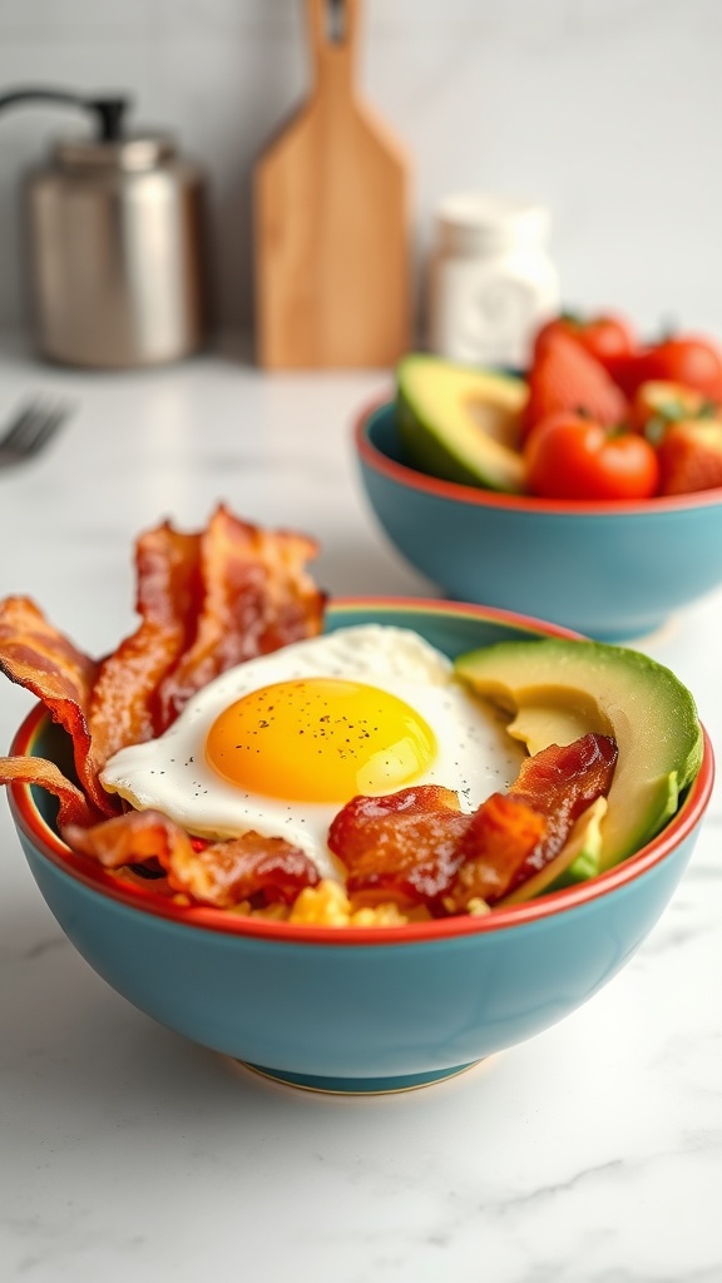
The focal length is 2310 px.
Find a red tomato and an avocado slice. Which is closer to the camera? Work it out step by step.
Red tomato: at (588, 461), depth ≈ 84.3 cm
Avocado slice: at (602, 707), depth ≈ 68.2 cm
Compare the depths: 68.2 < 84.3
Closer: avocado slice
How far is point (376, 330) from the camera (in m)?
1.187
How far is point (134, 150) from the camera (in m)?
1.129
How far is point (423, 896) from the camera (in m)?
0.630
